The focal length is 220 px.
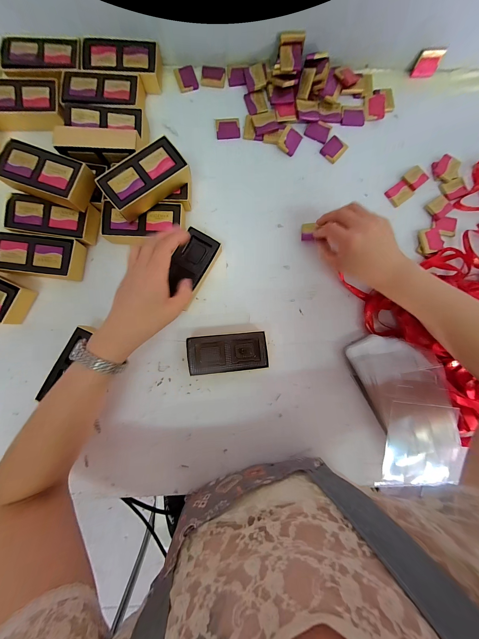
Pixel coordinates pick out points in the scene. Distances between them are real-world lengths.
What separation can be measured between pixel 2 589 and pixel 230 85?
2.288ft

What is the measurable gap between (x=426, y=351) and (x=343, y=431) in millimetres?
166

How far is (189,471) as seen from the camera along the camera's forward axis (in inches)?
12.95

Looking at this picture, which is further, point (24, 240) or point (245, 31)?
point (245, 31)

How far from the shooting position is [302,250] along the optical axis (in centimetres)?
35.6

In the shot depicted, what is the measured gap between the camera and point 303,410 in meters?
0.343

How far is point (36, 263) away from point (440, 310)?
1.771 ft

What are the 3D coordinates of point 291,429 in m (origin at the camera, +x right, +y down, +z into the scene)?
(0.080, 0.169, 0.339)

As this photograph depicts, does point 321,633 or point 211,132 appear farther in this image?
point 211,132

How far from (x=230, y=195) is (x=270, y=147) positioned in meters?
0.107

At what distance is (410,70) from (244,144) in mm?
327

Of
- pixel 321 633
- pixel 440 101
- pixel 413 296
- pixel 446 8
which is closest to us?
pixel 321 633

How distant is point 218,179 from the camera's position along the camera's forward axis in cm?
36.7

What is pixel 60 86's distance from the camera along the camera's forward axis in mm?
336

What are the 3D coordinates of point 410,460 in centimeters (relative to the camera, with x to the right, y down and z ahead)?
(24.2, 19.9, 31.3)

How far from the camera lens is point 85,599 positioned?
0.596 ft

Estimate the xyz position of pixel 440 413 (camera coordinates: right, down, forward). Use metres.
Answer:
(0.277, 0.129, 0.303)

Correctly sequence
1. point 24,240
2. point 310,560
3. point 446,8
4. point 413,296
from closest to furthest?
point 310,560, point 413,296, point 24,240, point 446,8

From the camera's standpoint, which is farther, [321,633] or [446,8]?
[446,8]

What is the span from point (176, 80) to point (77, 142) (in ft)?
0.687

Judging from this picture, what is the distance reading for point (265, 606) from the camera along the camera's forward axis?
151 millimetres

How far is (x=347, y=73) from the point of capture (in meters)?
0.361

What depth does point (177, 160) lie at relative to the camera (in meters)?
0.298
